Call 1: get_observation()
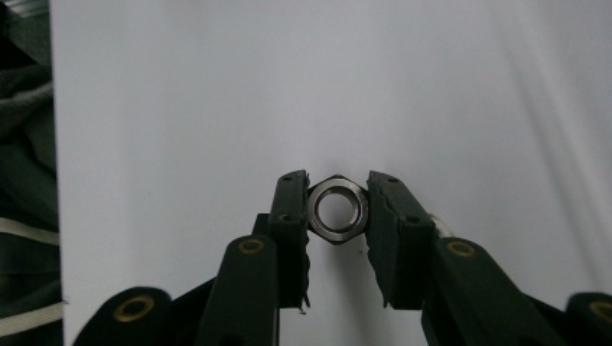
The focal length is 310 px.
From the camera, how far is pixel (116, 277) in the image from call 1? 13.8 cm
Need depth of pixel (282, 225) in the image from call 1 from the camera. 7.4 cm
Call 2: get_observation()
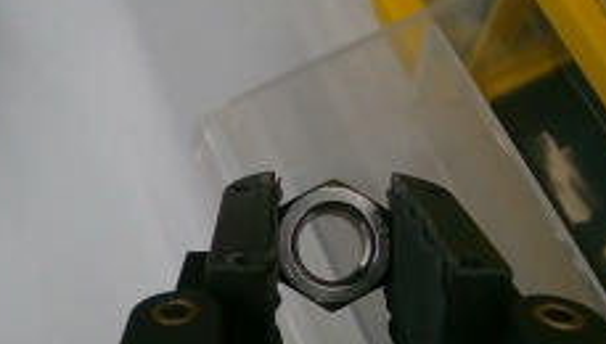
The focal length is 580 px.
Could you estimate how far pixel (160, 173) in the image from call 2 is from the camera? 27.1 cm
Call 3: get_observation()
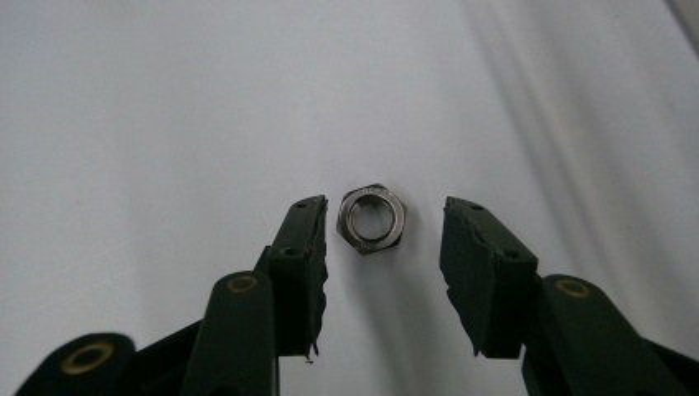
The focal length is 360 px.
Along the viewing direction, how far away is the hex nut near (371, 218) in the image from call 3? 12.7 cm
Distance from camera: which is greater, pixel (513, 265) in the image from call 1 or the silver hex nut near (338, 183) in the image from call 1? pixel (513, 265) in the image from call 1
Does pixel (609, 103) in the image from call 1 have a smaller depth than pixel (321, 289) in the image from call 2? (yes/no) no
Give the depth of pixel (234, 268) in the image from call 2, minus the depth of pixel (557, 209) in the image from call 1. -4.4 cm
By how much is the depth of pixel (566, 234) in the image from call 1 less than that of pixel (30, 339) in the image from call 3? 2.2 cm
